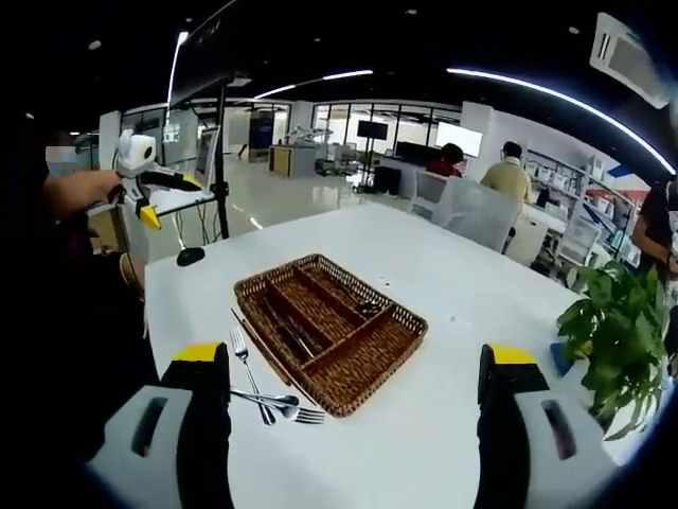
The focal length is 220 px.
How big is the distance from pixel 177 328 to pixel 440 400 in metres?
0.554

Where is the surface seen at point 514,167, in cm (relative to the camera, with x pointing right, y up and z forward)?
(158.7, 78.2, 165.1)

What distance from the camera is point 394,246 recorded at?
2.698 ft

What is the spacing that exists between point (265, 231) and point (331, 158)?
5.565 metres

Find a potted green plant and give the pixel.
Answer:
(620, 329)

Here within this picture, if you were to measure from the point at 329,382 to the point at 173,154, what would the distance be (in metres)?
6.859

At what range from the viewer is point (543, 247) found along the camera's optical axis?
7.158 ft

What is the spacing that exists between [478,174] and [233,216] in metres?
5.200

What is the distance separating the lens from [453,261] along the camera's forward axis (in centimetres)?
77.9

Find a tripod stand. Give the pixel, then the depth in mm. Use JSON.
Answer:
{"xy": [220, 161], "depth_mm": 756}

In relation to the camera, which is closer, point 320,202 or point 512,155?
point 512,155

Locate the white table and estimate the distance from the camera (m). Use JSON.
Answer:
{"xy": [445, 308], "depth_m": 0.547}

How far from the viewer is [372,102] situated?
18.031 ft

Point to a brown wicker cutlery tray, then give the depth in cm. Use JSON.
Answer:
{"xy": [332, 327], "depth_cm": 44.4}

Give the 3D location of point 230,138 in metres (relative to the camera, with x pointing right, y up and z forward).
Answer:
(-3.680, 3.312, 5.498)

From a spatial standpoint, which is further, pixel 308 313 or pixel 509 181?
pixel 509 181

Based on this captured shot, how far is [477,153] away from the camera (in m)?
2.508

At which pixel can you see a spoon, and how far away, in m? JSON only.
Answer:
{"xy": [284, 399], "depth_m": 0.294}

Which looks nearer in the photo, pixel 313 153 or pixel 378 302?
pixel 378 302

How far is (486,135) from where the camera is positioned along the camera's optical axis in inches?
159.51

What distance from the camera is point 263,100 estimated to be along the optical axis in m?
5.606

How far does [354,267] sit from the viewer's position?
0.672 meters
